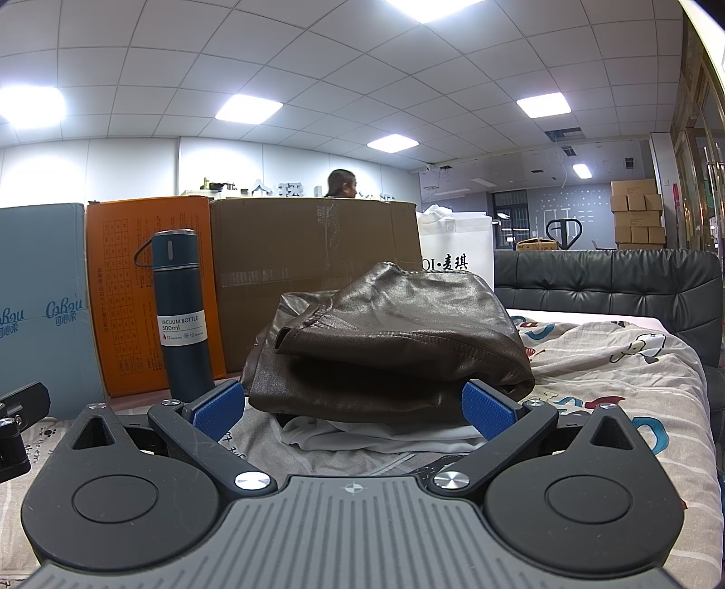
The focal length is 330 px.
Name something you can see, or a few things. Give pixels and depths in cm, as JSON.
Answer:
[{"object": "folded brown leather garment", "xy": [390, 348], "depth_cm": 24.8}, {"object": "cartoon-print sheet", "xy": [611, 361], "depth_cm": 33.5}, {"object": "white garment", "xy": [377, 437], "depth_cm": 26.8}]

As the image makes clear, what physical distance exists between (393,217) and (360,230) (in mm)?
83

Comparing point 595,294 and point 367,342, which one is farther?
point 595,294

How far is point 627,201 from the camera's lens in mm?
2463

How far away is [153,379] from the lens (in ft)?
1.429

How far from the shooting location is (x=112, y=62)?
1633 mm

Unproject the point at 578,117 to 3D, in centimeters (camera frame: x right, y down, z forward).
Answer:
(274.9, -223.9, 295.2)

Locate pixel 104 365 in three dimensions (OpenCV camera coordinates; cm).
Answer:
(-35.8, 9.2, 38.8)

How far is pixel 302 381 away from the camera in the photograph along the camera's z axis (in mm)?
265

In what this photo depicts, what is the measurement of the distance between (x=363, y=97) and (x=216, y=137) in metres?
1.951

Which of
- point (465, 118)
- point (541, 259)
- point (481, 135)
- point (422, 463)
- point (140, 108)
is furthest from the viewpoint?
point (481, 135)

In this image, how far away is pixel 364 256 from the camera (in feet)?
2.037

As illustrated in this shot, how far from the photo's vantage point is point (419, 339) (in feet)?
0.808

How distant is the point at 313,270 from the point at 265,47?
2511mm

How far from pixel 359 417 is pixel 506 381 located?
0.385 ft

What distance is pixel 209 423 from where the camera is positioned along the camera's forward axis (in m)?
0.094

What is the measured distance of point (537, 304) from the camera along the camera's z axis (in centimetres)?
161.2

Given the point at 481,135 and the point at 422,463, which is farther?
the point at 481,135
